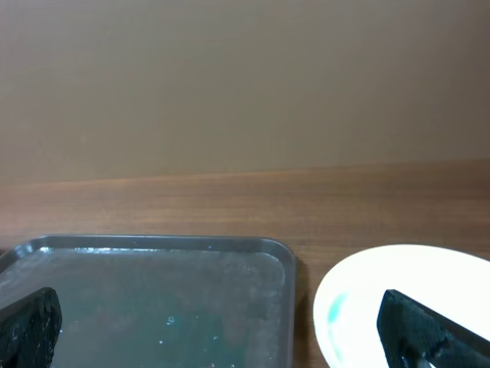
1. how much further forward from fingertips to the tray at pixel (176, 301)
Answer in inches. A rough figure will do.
8 inches.
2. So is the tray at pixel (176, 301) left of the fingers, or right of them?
Left.
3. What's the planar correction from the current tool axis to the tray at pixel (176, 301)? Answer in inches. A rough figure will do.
2 inches to the left / 7 inches down.
